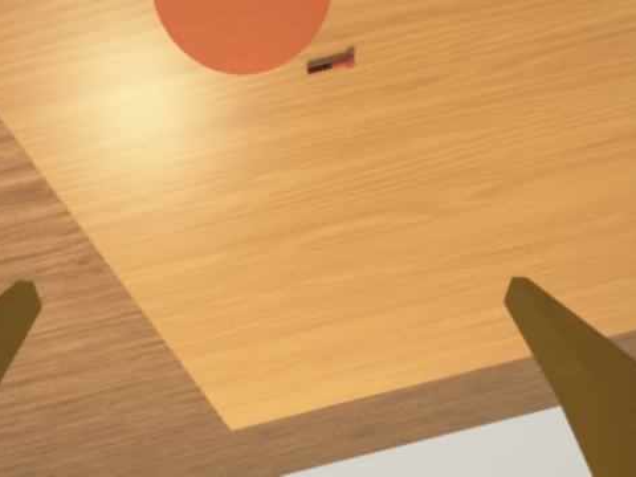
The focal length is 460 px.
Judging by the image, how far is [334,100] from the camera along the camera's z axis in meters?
0.29

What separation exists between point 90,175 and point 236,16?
14.0 centimetres

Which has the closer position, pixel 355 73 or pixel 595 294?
pixel 355 73

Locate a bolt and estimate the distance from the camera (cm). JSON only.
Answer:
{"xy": [334, 65], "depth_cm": 27.0}

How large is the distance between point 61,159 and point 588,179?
42.4cm

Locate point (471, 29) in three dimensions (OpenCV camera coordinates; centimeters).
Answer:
(9.1, -12.4, 28.1)

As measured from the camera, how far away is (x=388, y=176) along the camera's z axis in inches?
14.18

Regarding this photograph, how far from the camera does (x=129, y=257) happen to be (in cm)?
35.9

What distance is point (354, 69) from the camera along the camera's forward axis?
0.28 m

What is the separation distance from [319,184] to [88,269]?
4.762 ft

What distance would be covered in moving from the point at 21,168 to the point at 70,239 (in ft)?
0.98

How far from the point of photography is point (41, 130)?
26.0 centimetres

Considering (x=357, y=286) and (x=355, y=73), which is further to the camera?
(x=357, y=286)

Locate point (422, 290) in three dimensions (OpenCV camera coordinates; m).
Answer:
(0.112, 0.057, 0.507)

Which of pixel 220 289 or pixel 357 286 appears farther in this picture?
pixel 357 286

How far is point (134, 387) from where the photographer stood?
2.28 metres

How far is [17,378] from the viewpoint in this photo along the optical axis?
196.8cm

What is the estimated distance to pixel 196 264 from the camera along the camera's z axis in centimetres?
38.5
